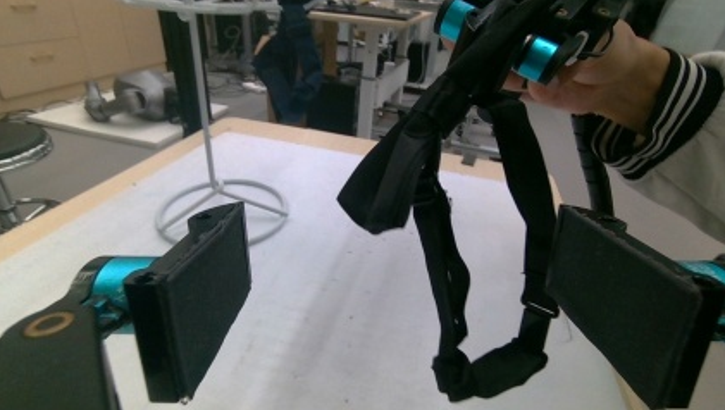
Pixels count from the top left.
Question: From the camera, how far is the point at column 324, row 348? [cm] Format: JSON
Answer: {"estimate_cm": 27.4}

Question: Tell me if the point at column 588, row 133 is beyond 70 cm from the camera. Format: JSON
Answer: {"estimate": false}

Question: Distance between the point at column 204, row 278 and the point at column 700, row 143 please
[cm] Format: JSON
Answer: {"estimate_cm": 34.1}

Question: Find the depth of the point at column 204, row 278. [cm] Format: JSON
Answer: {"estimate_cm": 7.3}

